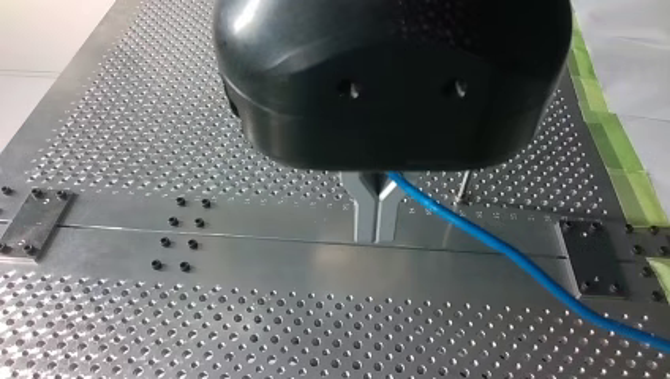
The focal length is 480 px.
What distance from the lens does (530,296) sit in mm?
503

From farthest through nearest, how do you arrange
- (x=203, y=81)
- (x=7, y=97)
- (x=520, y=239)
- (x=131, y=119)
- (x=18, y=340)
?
(x=7, y=97), (x=203, y=81), (x=131, y=119), (x=520, y=239), (x=18, y=340)

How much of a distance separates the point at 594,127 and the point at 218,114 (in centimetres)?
53.4

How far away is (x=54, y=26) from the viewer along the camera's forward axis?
1713mm

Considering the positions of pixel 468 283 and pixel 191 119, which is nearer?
pixel 468 283

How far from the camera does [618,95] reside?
0.736m

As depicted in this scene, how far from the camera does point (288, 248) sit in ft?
1.758

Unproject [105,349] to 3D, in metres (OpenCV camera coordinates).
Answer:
(-0.224, 0.138, 0.459)

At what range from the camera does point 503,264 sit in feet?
1.735

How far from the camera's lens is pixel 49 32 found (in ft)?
5.694

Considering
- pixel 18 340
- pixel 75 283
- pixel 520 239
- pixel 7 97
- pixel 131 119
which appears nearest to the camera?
pixel 18 340

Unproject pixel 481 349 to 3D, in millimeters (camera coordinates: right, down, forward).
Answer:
(135, 140, 464)

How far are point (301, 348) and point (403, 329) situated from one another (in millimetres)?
102

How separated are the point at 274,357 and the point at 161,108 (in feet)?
1.367

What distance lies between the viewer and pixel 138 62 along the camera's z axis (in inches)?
30.03

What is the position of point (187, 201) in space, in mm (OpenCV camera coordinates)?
(-184, -4, 578)

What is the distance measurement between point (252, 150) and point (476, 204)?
0.297 m

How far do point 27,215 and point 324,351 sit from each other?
378 millimetres

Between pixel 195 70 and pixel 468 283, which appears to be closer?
pixel 468 283

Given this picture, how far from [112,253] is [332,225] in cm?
24.3

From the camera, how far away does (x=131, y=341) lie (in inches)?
18.12

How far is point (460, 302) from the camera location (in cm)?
49.7

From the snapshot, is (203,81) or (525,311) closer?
(525,311)
